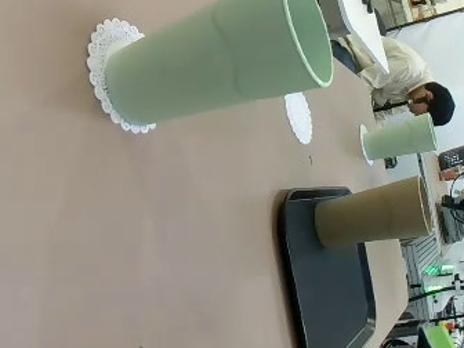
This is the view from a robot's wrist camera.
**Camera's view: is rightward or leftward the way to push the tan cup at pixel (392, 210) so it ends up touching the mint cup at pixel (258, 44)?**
Leftward

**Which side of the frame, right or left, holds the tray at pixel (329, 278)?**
Right

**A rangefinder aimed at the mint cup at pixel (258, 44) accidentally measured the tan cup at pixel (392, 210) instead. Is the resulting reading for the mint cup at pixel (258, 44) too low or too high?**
Too high

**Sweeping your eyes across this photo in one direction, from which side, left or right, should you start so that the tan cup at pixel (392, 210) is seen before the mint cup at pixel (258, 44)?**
Right

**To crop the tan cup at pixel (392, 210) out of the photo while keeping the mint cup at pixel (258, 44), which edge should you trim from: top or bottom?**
Bottom

